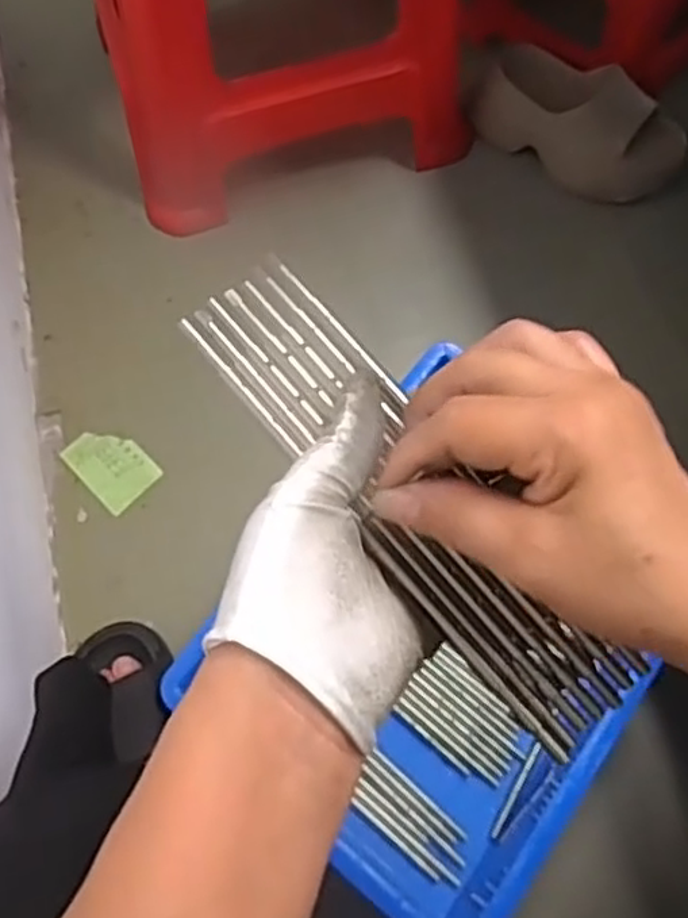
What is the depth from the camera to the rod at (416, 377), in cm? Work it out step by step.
Edge pixels: (456, 348), (168, 706)
Actual size across the line of sight: about 17.7 cm
Apparent size = sqrt((456 - 168)^2 + (706 - 348)^2) = 459 px
Focal length: about 850 px
Distance from the camera = focal length * actual size / apparent size = 850 * 17.7 / 459 = 32.8 cm
